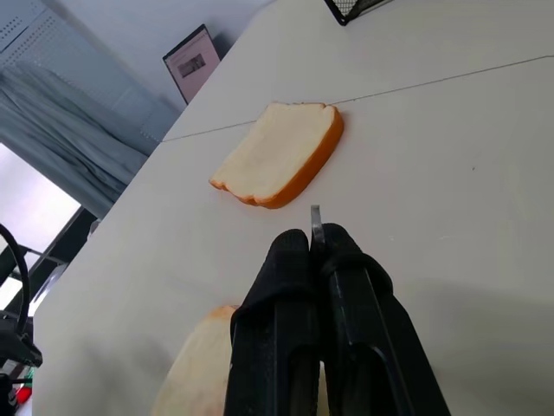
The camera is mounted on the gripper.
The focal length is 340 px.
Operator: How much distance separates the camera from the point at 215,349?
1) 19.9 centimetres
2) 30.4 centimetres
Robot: 1
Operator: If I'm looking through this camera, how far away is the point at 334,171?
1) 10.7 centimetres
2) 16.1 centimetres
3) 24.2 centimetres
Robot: 3
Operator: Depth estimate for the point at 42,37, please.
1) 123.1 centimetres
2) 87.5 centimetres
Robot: 1
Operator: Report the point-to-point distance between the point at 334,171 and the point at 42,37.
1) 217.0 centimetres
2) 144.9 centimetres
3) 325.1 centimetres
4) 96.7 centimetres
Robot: 2
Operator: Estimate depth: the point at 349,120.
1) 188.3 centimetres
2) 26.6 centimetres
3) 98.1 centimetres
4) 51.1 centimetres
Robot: 2
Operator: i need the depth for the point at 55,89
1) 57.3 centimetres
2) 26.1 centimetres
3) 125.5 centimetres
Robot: 3
